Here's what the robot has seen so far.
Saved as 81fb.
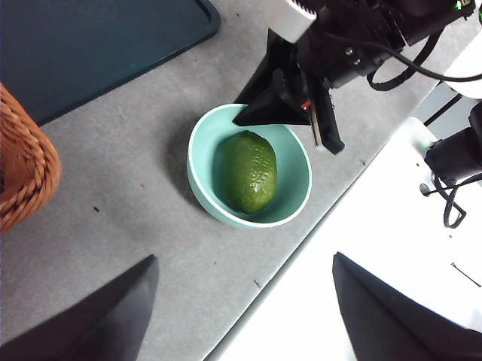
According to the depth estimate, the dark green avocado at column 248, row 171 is 0.312 meters from the camera.
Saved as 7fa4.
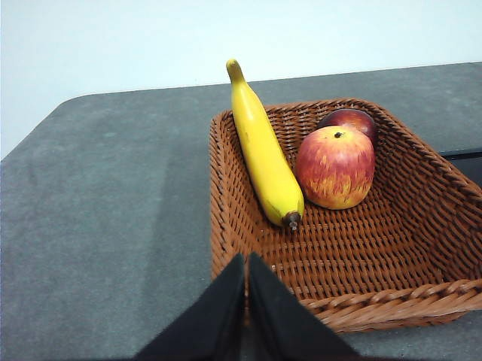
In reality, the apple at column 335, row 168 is 0.070 meters wide.
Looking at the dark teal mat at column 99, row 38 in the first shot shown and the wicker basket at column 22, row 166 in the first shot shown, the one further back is the dark teal mat.
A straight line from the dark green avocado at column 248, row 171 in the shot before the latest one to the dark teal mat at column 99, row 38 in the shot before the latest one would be 0.202 meters long.
